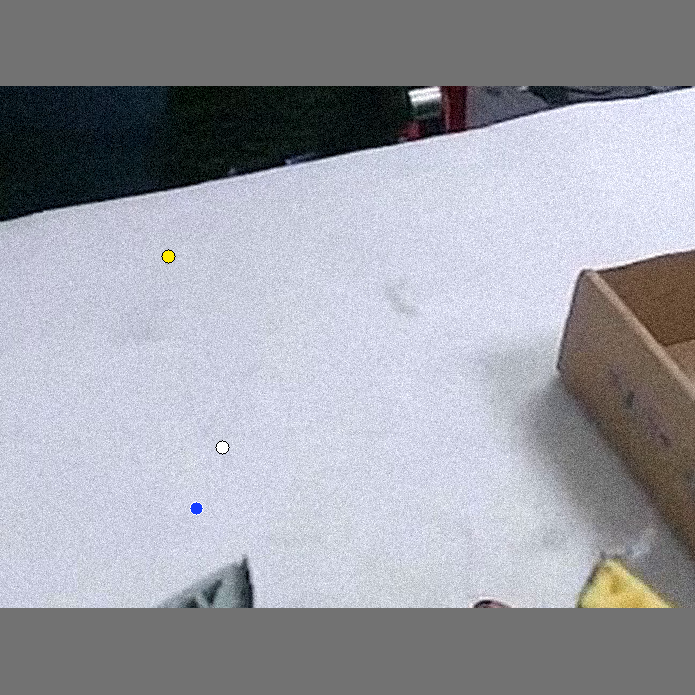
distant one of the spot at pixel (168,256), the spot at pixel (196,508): spot at pixel (168,256)
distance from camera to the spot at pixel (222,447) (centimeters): 36.4
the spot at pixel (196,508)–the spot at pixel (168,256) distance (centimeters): 15.6
